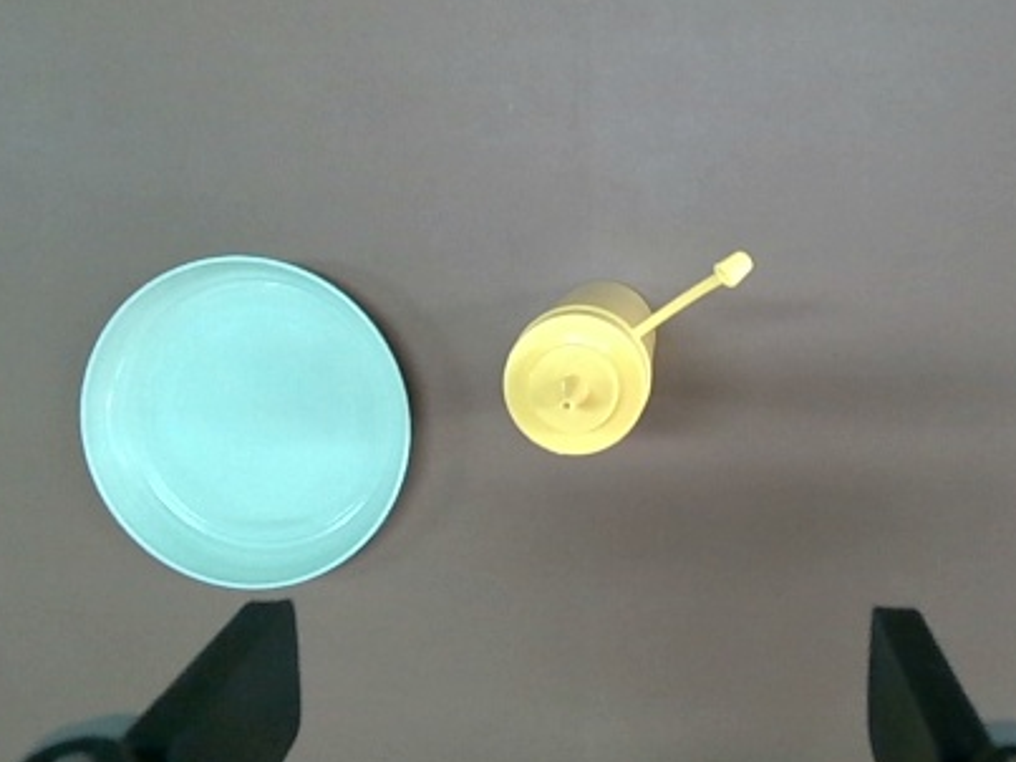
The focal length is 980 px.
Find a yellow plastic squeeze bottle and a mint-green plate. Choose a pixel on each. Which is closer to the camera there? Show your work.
Yellow plastic squeeze bottle: pixel (581, 362), depth: about 40.7 cm
Mint-green plate: pixel (243, 404), depth: about 58.8 cm
Comparison: 40.7 < 58.8
Answer: yellow plastic squeeze bottle
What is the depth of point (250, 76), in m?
0.579
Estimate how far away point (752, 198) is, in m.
0.568
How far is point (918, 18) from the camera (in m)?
0.555
